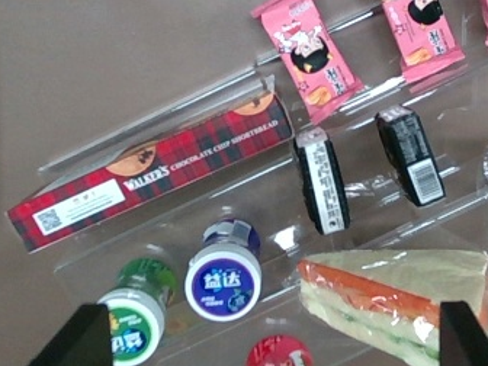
Relative to the gripper, the upright boxes at (413, 159) are on the right.
Taken left-right from the claw, the shorter orange-layered sandwich at (397, 297) is located 6 cm to the right.
The forward offset of the shorter orange-layered sandwich at (397, 297) from the gripper's fingertips along the tool axis is 21 cm.
